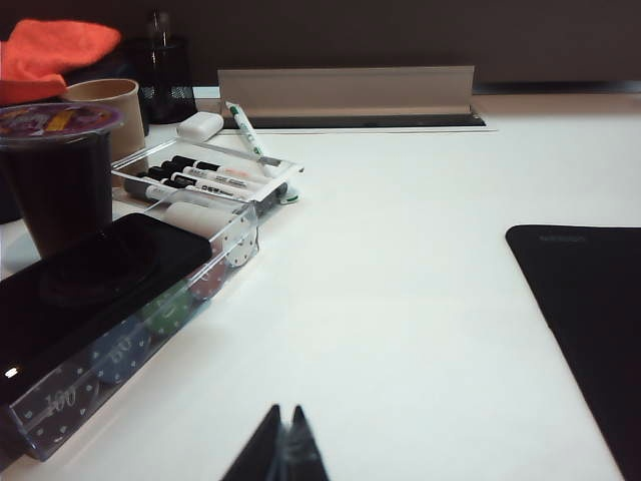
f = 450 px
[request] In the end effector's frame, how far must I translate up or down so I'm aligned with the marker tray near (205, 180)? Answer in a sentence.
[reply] The up/down offset of the marker tray near (205, 180) from the tool axis, in gripper coordinates, is 7.8 centimeters down.
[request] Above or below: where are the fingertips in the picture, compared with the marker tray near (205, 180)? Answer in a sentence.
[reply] The fingertips appear below the marker tray near (205, 180) in the picture.
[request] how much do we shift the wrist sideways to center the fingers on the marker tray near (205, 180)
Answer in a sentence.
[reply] The side offset from the fingertips to the marker tray near (205, 180) works out to 11.0 centimeters left.
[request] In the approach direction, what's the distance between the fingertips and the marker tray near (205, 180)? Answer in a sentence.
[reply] To be level with the marker tray near (205, 180), the gripper must still advance 33.6 centimeters.
